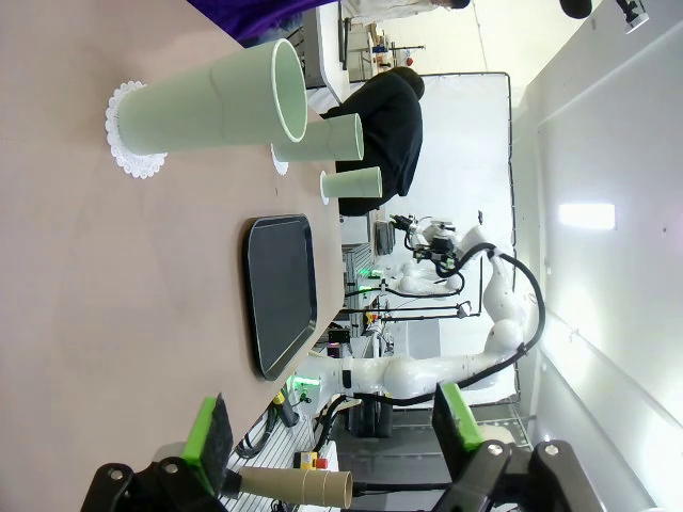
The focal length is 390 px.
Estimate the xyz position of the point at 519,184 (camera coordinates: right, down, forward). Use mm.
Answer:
(1948, -837, 3760)

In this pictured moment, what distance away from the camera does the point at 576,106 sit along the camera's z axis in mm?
2659

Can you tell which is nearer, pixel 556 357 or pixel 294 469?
pixel 294 469

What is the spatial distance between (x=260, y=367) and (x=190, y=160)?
31.8cm

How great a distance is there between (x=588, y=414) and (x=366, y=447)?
100.86 inches

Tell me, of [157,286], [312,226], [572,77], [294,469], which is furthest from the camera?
[572,77]

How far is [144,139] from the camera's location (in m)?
0.299

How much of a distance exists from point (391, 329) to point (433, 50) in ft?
12.145

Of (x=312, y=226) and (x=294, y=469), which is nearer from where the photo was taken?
(x=294, y=469)

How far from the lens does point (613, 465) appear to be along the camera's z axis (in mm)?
2036

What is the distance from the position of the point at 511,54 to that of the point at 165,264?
5054 millimetres

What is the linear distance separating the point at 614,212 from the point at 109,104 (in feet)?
9.918

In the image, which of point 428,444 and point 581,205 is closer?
point 581,205

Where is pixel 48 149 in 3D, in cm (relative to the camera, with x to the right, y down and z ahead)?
(-21.0, -8.2, 21.9)

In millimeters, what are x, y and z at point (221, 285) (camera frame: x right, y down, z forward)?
(-150, 30, 489)

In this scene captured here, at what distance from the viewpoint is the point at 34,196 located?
209 mm

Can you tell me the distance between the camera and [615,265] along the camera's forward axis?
2.331 metres

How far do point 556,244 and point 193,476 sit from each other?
4042mm

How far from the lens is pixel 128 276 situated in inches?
12.35

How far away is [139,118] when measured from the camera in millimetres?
286

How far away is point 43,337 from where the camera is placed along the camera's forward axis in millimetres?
213

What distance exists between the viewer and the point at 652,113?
65.02 inches

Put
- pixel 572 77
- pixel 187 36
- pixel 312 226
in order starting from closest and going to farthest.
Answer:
pixel 187 36 < pixel 312 226 < pixel 572 77
